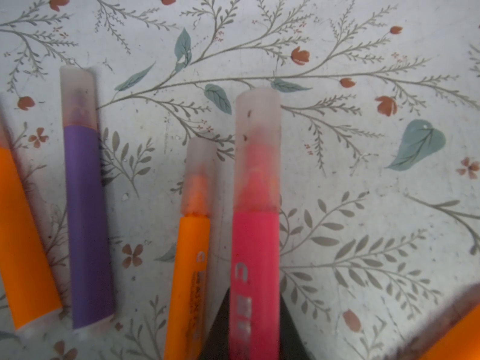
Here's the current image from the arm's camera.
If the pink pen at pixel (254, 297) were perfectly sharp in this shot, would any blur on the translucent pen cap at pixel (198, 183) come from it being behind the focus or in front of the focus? behind the focus
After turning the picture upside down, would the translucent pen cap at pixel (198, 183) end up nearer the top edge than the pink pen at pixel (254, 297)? no
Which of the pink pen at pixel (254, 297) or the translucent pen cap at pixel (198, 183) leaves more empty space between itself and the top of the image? the pink pen
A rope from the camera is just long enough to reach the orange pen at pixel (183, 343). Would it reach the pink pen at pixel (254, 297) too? yes
